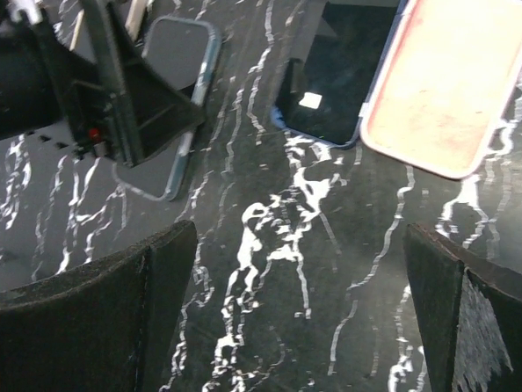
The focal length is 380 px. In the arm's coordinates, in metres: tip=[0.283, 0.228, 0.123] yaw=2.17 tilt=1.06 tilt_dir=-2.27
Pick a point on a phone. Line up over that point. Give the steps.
Phone: at (357, 1)
Spot straight below the gripper: (377, 229)
Offset right in the image ≈ -0.006 m
Offset up in the image ≈ 0.154 m
Image right, in the arm's axes = (cos(yaw), sin(yaw)) = (cos(2.17), sin(2.17)) = (-0.564, 0.826)
Image up, in the arm's axes = (-sin(yaw), cos(yaw)) = (-0.826, -0.564)
Move = offset right × image right + offset up × image up = -0.006 × (-0.564, 0.826) + 0.154 × (-0.826, -0.564) = (-0.124, -0.092) m
Target = tip + move = (0.283, 0.228) + (-0.124, -0.092) = (0.159, 0.136) m
Distance to move = √((-0.124)² + (-0.092)²) = 0.154 m
Lined up before the move (within 0.02 m)? 0.154 ≥ 0.02, so no
